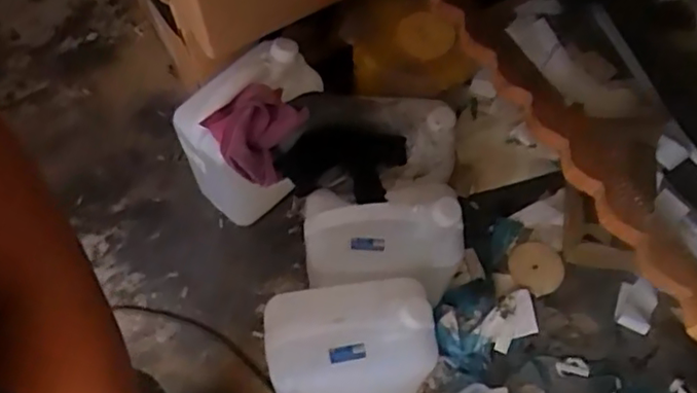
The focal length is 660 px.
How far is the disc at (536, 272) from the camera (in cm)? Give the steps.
Opposite edges: (508, 269), (564, 269)
Real span ≈ 11.4 cm
Span in the image = 564 - 508 = 56 px
Distance = focal length * real span / span in the image = 660 * 11.4 / 56 = 134.4 cm
